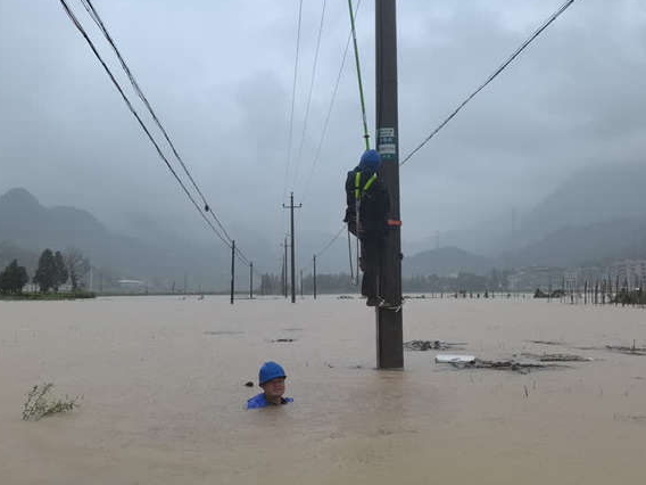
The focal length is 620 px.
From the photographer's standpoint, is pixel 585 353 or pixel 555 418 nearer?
pixel 555 418

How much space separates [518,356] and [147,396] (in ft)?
17.3

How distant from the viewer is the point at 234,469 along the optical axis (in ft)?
11.4

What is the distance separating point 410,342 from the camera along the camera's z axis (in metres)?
11.4

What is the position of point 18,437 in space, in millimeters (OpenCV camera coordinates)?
(-2118, 1358, 4256)

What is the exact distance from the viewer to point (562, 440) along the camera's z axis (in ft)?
12.8

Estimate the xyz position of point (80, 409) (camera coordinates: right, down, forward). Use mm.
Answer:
(-2080, 1426, 5245)

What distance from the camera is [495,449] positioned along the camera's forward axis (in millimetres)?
3748

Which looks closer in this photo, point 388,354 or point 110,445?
point 110,445

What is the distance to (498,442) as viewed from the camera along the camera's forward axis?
3.90m

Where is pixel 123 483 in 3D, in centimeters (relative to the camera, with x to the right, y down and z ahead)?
(-106, 127, 324)

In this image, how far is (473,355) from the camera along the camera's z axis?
8843 millimetres

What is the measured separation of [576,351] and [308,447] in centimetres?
679

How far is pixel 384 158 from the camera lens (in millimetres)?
7701

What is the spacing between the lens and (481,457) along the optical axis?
3.58 metres

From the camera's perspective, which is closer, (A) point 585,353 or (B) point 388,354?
(B) point 388,354

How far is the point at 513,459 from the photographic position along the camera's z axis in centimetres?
353

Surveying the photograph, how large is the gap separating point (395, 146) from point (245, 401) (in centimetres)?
377

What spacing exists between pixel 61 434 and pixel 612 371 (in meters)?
5.73

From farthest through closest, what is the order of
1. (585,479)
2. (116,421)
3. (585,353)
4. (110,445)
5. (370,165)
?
(585,353) > (370,165) > (116,421) > (110,445) > (585,479)

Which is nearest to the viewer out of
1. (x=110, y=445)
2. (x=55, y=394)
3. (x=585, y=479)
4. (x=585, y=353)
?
(x=585, y=479)

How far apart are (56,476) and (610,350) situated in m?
8.46

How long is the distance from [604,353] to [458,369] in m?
2.95
